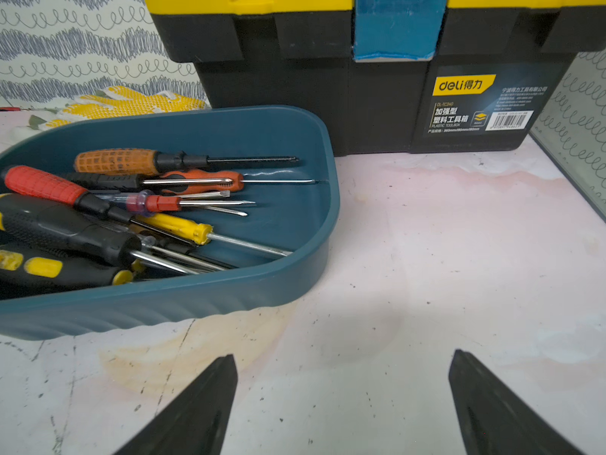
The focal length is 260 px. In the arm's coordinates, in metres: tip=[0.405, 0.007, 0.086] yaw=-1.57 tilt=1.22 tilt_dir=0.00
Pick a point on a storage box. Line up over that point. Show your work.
Storage box: pixel (216, 300)
Going straight down, the gripper lands at: (340, 408)
Error right in the image ≈ -0.076 m
Error up in the image ≈ 0.045 m
Image right, in the arm's axes = (cos(yaw), sin(yaw)) = (cos(-1.57), sin(-1.57)) = (0.001, -1.000)
Image up, in the arm's axes = (-sin(yaw), cos(yaw)) = (1.000, 0.001)
Move = error right · image right + error up · image up = -0.076 · (0.001, -1.000) + 0.045 · (1.000, 0.001) = (0.045, 0.076) m
Goal = tip + move = (0.405, 0.007) + (0.045, 0.076) = (0.450, 0.083) m
Distance to move = √(0.045² + 0.076²) = 0.088 m
Lined up already (within 0.02 m)? 0.088 ≥ 0.02, so no
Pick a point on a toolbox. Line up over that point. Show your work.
Toolbox: pixel (374, 98)
Going straight down, the gripper lands at: (340, 408)
Error right in the image ≈ 0.028 m
Error up in the image ≈ 0.215 m
Image right, in the arm's axes = (cos(yaw), sin(yaw)) = (cos(-1.57), sin(-1.57)) = (0.001, -1.000)
Image up, in the arm's axes = (-sin(yaw), cos(yaw)) = (1.000, 0.001)
Move = error right · image right + error up · image up = 0.028 · (0.001, -1.000) + 0.215 · (1.000, 0.001) = (0.215, -0.028) m
Goal = tip + move = (0.405, 0.007) + (0.215, -0.028) = (0.620, -0.021) m
Distance to move = √(0.215² + (-0.028)²) = 0.217 m
Lined up already (within 0.02 m)? 0.217 ≥ 0.02, so no
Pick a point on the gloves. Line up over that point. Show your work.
Gloves: pixel (130, 105)
Going straight down, the gripper lands at: (340, 408)
Error right in the image ≈ -0.276 m
Error up in the image ≈ 0.297 m
Image right, in the arm's axes = (cos(yaw), sin(yaw)) = (cos(-1.57), sin(-1.57)) = (0.001, -1.000)
Image up, in the arm's axes = (-sin(yaw), cos(yaw)) = (1.000, 0.001)
Move = error right · image right + error up · image up = -0.276 · (0.001, -1.000) + 0.297 · (1.000, 0.001) = (0.297, 0.276) m
Goal = tip + move = (0.405, 0.007) + (0.297, 0.276) = (0.702, 0.283) m
Distance to move = √(0.297² + 0.276²) = 0.405 m
Lined up already (within 0.02 m)? 0.405 ≥ 0.02, so no
